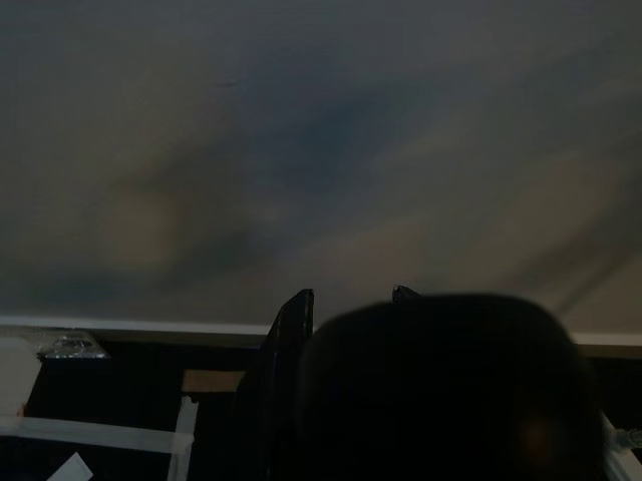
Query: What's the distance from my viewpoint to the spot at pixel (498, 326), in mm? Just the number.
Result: 100
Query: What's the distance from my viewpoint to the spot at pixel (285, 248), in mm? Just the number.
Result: 382
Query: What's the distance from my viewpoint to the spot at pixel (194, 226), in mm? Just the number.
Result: 357
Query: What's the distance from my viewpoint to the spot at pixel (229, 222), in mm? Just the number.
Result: 348
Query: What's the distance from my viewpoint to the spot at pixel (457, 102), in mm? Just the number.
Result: 227
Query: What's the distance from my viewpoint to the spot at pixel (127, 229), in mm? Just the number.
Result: 365
